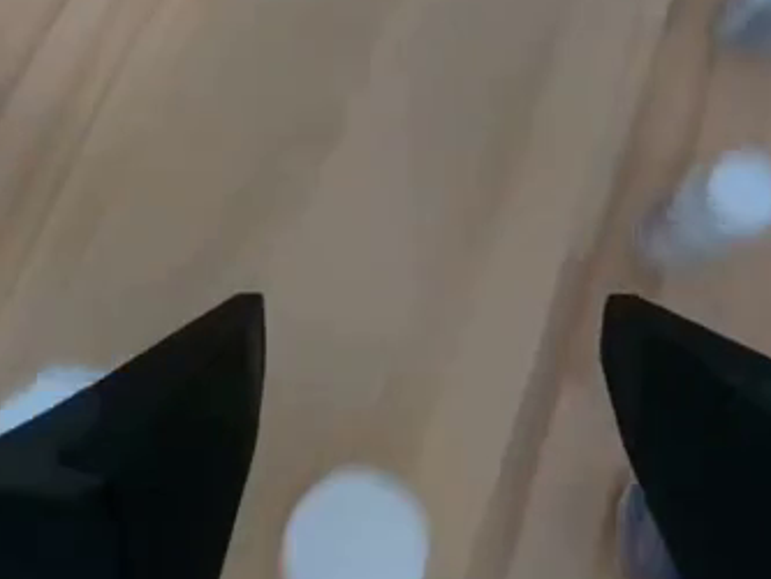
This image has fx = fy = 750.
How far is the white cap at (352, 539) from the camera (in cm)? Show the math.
Real span: about 4.4 cm
Edge pixels: (285, 539), (427, 539)
Apparent span = 427 - 285 = 142 px
Depth = focal length * real span / apparent span = 750 * 4.4 / 142 = 23.2 cm
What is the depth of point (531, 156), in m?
0.349
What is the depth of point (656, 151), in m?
0.525
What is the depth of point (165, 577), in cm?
6.9
